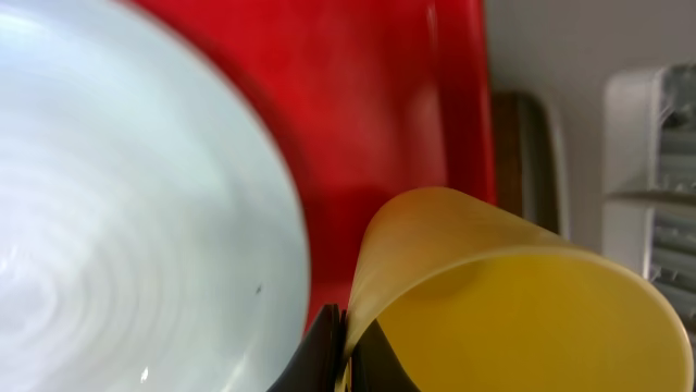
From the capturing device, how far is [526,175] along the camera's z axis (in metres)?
0.175

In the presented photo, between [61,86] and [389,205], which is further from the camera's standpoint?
[389,205]

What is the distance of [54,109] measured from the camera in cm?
10.1

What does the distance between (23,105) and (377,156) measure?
0.118 meters

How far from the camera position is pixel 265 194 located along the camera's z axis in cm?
12.3

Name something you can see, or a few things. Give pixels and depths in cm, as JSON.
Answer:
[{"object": "tray", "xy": [381, 109], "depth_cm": 15.0}]

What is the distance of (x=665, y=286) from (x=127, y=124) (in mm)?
209

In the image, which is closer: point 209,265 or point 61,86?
point 61,86

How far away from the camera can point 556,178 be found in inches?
6.27

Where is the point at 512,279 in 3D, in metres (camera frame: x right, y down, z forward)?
(0.060, 0.030, 0.129)

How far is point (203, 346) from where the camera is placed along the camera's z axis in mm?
130

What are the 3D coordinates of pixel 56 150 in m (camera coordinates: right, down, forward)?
(-0.086, -0.014, 0.103)

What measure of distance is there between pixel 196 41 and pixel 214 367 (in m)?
0.115

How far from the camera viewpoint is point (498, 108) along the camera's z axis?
16.9 centimetres

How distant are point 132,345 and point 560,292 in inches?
5.69

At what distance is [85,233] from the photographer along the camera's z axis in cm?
11.0

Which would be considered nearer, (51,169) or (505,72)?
(51,169)

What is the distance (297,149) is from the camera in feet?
0.449
